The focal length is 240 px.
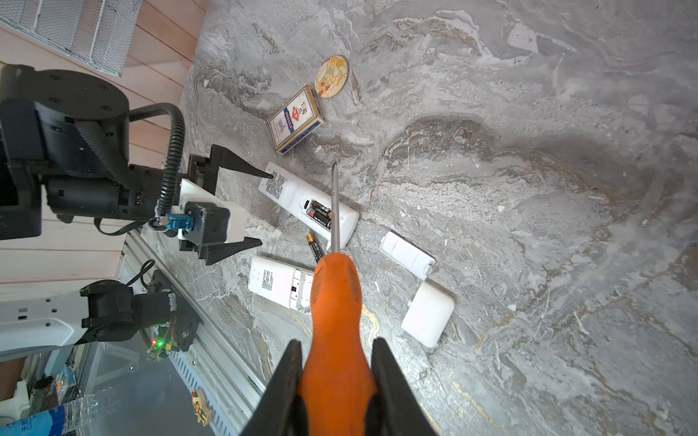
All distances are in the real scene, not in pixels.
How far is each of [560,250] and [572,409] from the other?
0.389 feet

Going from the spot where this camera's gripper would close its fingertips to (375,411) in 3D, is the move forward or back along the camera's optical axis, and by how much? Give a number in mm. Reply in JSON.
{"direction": "back", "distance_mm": 33}

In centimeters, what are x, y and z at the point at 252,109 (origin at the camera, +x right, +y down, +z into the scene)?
(-15.1, -18.3, 45.7)

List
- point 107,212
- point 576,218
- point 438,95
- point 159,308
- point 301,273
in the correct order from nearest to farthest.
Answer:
point 576,218, point 107,212, point 438,95, point 301,273, point 159,308

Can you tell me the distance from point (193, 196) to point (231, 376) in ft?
1.036

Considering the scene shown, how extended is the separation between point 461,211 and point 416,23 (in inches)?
9.03

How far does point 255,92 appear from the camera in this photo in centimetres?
46.0

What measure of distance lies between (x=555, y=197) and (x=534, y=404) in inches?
6.64

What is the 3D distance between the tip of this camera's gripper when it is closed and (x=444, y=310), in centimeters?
18.8

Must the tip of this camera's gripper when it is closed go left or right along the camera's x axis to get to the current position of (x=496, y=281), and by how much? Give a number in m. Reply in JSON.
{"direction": "right", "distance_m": 0.156}

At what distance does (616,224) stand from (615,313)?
0.065 metres

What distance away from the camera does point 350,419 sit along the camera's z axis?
2.33 inches

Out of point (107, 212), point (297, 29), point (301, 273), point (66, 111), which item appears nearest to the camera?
point (66, 111)

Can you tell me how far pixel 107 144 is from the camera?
0.200 m

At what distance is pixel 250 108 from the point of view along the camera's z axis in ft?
1.511

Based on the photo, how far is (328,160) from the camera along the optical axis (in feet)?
1.153

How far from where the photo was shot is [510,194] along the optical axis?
0.233m

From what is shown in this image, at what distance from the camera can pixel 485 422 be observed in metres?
0.223

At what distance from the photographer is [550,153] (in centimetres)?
22.1

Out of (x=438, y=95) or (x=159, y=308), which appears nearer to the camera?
(x=438, y=95)

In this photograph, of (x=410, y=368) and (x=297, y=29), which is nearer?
(x=410, y=368)

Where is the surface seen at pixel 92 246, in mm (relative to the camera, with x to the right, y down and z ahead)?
(-631, 80, 639)

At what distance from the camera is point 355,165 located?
0.327 metres

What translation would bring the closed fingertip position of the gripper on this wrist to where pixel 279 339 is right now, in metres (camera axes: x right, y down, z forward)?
(-0.078, 0.123, 0.264)

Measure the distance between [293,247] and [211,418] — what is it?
0.316 meters

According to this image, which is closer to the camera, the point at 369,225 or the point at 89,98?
the point at 89,98

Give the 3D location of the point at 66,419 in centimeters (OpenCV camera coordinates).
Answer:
(-64.8, 46.8, 59.0)
